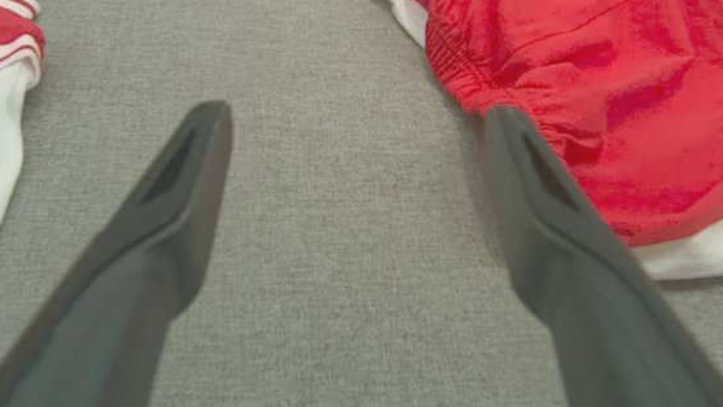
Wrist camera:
Question: What's the depth of point <518, 5> in this frame? Use metres. A rough figure will do. Return JSON.
Answer: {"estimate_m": 0.28}

Question: Say how far the shorts located at <651, 86> is from point <697, 313>. Use metres. A rough figure will do. Return JSON.
Answer: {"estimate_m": 0.10}

Question: Distance of point <700, 175> relative to point <518, 5>? Use metres. A rough figure will do. Return JSON.
Answer: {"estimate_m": 0.10}

Question: Could you estimate how far point <95, 338> is from the camera? Use metres. A rough figure will do. Return JSON.
Answer: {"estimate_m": 0.07}

Question: closer to camera: point <662, 252> or the shorts located at <651, 86>? Return JSON.
Answer: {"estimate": "point <662, 252>"}

Question: i need the depth for point <700, 175>
Use metres. A rough figure will do. Return JSON.
Answer: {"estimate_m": 0.26}

Question: In terms of distance to the camera, which is greater: point <697, 313> or point <669, 127>? Return JSON.
Answer: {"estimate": "point <669, 127>"}

Question: Estimate depth: point <325, 14>. Use metres. A rough figure will do. Return JSON.
Answer: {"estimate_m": 0.33}

